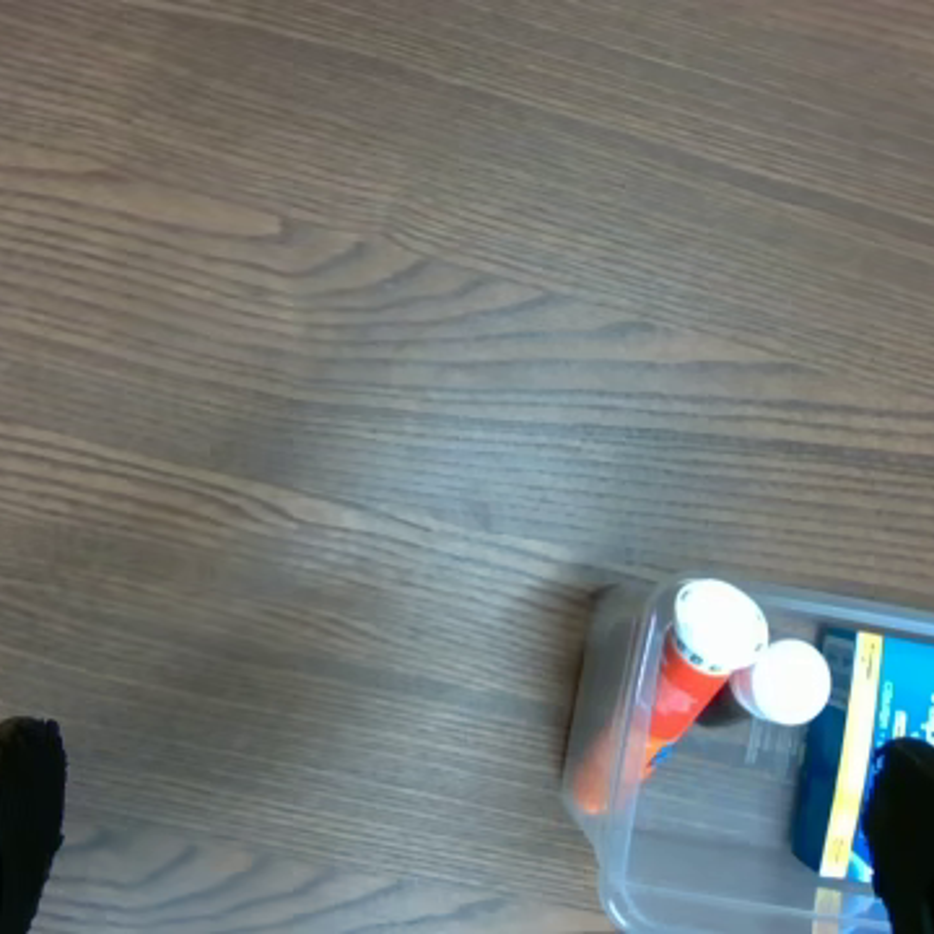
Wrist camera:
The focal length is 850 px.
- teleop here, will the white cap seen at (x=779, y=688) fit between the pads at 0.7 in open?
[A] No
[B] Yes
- [A]
